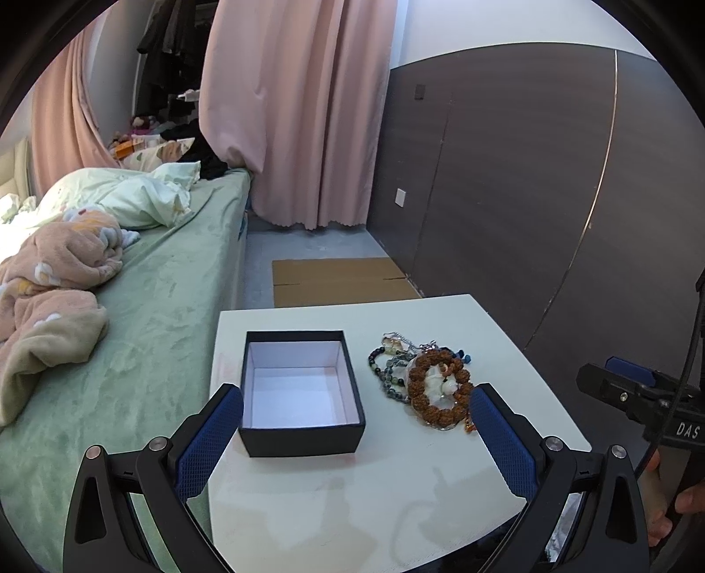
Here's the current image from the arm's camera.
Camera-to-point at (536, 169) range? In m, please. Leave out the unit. 0.573
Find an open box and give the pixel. (302, 388)
